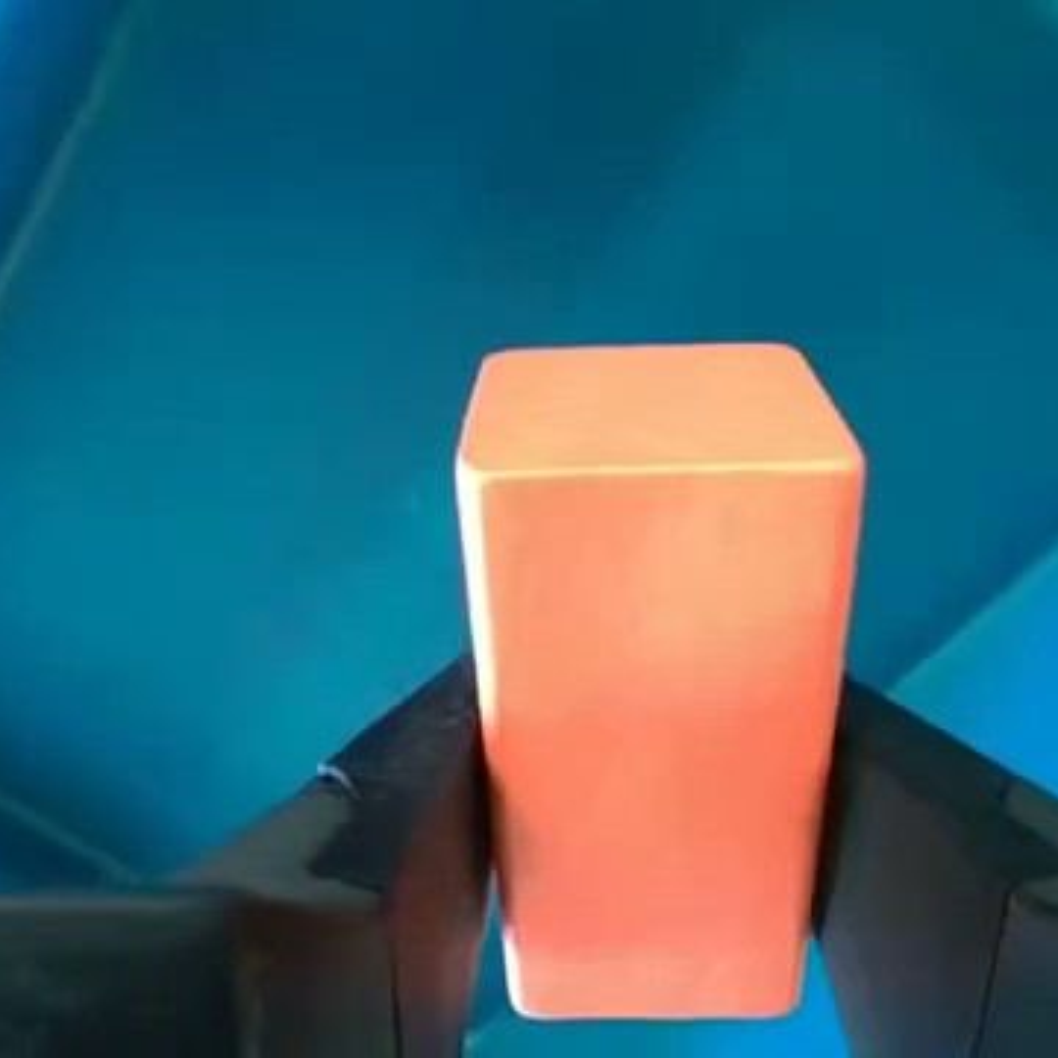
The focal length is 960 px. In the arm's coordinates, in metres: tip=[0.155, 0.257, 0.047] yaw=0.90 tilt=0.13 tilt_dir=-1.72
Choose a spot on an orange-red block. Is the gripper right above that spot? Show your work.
Orange-red block: at (656, 662)
Going straight down, the gripper lands at: (646, 703)
Error right in the image ≈ 0.000 m
Error up in the image ≈ 0.021 m
Image right, in the arm's axes = (cos(yaw), sin(yaw)) = (cos(0.90), sin(0.90)) = (0.622, 0.783)
Image up, in the arm's axes = (-sin(yaw), cos(yaw)) = (-0.783, 0.622)
Move = error right × image right + error up × image up = 0.000 × (0.622, 0.783) + 0.021 × (-0.783, 0.622) = (-0.016, 0.013) m
Goal = tip + move = (0.155, 0.257) + (-0.016, 0.013) = (0.139, 0.270) m
Length of the move = √((-0.016)² + 0.013²) = 0.021 m
Lined up (within 0.02 m)? 0.021 ≥ 0.02, so no
